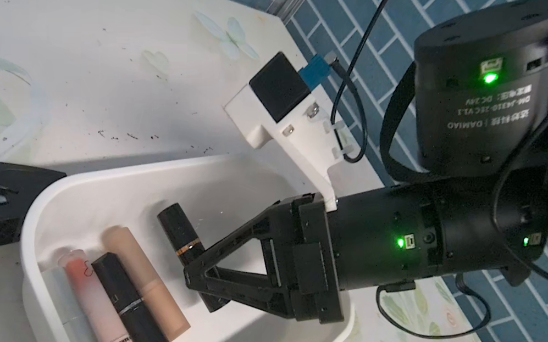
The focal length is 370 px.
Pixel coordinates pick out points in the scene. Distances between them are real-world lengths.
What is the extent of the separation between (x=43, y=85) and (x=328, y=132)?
0.765ft

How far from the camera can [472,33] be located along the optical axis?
0.607 ft

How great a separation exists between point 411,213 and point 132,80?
0.971 feet

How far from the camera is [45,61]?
31.7cm

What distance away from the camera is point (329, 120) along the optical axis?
0.851 ft

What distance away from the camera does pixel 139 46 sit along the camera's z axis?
0.423 m

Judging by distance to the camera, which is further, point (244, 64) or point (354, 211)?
point (244, 64)

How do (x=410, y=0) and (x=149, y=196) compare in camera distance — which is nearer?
(x=149, y=196)

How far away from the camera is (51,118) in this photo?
28.5 cm

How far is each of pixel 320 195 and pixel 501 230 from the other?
0.091 meters

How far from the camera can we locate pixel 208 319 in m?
0.278

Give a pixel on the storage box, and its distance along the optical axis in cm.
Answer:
[60, 188], 18.0 cm

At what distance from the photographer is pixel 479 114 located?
18.5 cm

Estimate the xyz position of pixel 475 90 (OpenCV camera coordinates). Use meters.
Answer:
(0.081, -0.028, 0.182)

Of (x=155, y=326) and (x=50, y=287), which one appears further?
(x=155, y=326)

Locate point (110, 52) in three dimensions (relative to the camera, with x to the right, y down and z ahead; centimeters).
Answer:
(-16.9, -11.1, 38.4)

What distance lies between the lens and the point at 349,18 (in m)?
0.763
